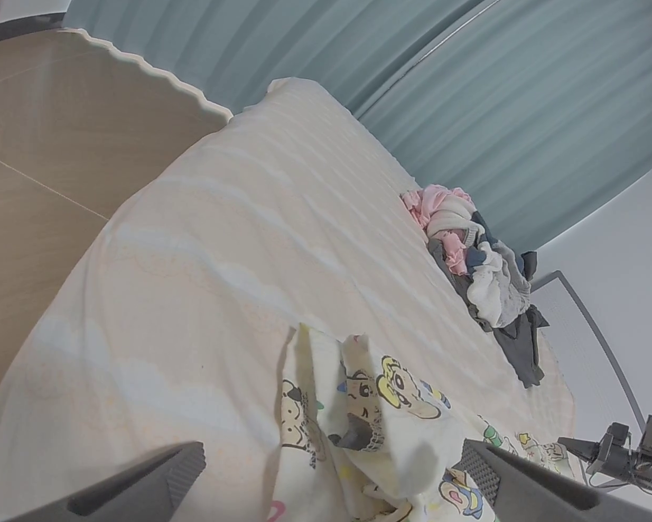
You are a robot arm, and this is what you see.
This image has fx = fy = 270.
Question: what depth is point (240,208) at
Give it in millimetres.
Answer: 199

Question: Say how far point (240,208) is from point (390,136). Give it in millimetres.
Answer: 1455

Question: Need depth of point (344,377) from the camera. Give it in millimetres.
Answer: 125

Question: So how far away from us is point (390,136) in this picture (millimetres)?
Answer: 1440

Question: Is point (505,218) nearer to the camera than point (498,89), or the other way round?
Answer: point (498,89)

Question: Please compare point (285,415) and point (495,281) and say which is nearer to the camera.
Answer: point (285,415)

